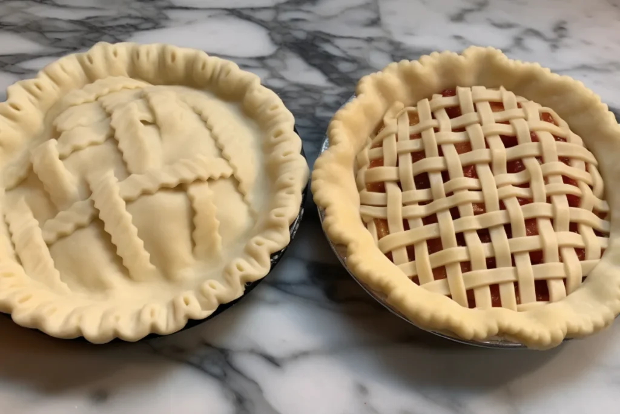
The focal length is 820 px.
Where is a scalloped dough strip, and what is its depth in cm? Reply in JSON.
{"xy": [135, 190], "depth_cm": 63.5}
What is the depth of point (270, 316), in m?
0.669
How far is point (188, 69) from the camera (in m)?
0.752
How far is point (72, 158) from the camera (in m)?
0.657
